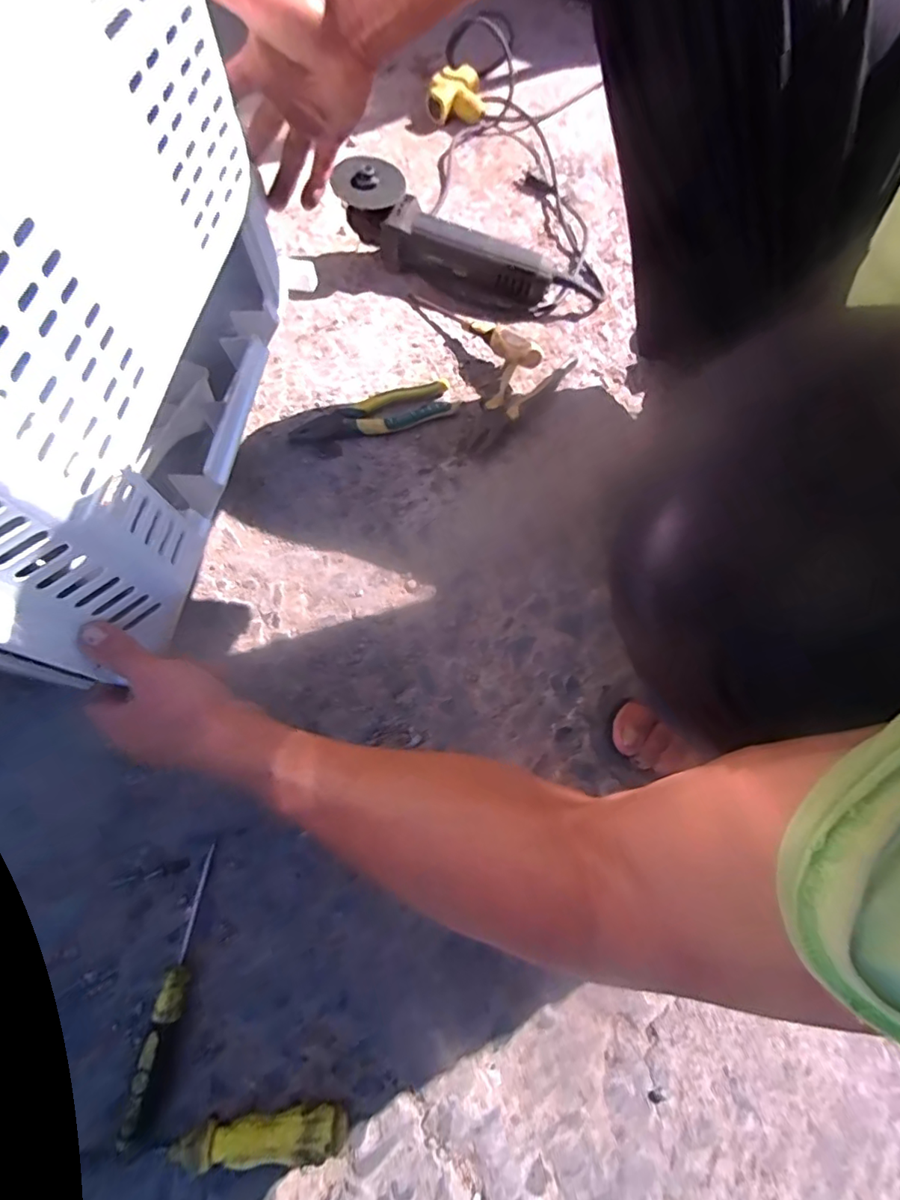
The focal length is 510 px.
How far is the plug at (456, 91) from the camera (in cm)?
79.9
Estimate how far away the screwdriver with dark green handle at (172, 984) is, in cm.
38.6
